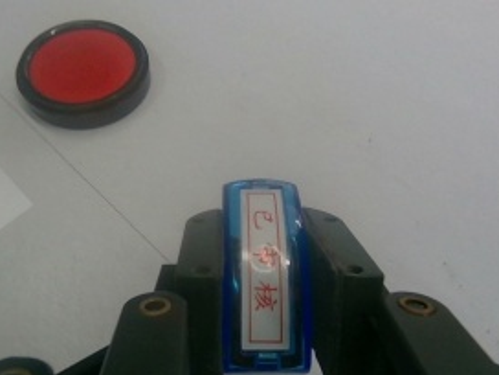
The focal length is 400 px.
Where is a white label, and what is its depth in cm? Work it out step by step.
Pixel: (265, 243)
Endpoints: (241, 270), (287, 270)
Apparent span = 287 - 241 = 46 px
Actual span ~ 1.0 cm
Depth = focal length * actual span / apparent span = 400 * 1.0 / 46 = 8.7 cm
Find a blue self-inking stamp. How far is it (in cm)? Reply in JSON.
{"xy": [266, 300], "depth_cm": 8.5}
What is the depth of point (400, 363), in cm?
6.1
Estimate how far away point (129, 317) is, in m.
0.07
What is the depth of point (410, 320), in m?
0.07
